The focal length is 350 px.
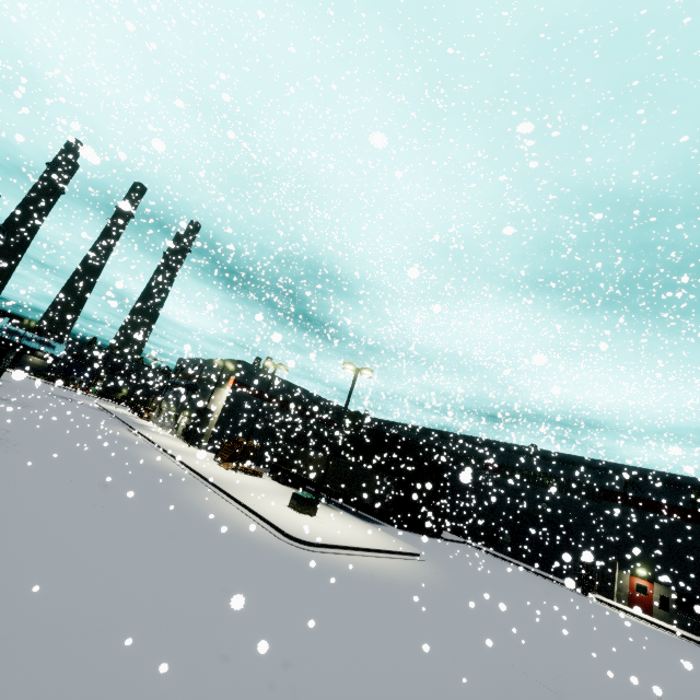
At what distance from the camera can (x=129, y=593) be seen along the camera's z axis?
25.5 feet

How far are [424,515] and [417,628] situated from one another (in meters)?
22.6

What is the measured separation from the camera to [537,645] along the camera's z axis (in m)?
13.0

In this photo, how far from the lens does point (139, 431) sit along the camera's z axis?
120 feet

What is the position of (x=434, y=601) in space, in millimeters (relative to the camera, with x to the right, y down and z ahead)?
(3449, 10214, 14242)

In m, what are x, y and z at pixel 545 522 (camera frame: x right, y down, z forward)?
(18.76, 16.55, 33.62)

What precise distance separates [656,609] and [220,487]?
33389 mm

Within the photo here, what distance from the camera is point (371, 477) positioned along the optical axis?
99.1 ft

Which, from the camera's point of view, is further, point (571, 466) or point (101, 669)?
point (571, 466)

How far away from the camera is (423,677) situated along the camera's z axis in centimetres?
830

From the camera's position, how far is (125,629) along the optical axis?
657 cm

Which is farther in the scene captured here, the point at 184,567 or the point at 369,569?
the point at 369,569

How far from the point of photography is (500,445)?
38.9 metres

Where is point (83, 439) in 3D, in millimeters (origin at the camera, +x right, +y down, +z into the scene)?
(-18227, 6101, 23953)

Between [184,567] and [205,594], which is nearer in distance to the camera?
[205,594]

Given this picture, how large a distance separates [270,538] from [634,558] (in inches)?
1211

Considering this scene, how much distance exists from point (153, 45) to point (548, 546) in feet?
139

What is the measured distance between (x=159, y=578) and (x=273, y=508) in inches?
484

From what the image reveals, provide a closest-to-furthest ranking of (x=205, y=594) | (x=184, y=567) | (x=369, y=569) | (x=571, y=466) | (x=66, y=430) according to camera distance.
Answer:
(x=205, y=594) < (x=184, y=567) < (x=369, y=569) < (x=66, y=430) < (x=571, y=466)

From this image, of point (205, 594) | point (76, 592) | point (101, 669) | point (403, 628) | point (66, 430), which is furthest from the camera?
point (66, 430)

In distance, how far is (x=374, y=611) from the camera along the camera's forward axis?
11.2 metres

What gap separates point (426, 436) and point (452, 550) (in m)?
18.3

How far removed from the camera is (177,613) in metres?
7.62
